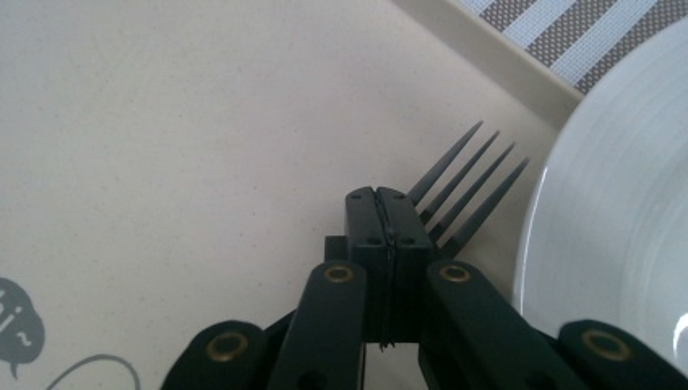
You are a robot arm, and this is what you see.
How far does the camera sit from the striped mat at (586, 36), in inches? 5.4 in from the camera.
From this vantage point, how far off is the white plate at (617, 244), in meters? Around 0.088 m.
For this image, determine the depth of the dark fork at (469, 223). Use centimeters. Estimated at 11.8 cm.
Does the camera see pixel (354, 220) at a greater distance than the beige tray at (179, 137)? No.
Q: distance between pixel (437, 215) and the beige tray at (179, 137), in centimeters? It comes to 9.7 cm.
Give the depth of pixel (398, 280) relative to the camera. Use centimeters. Estimated at 7.6 cm.
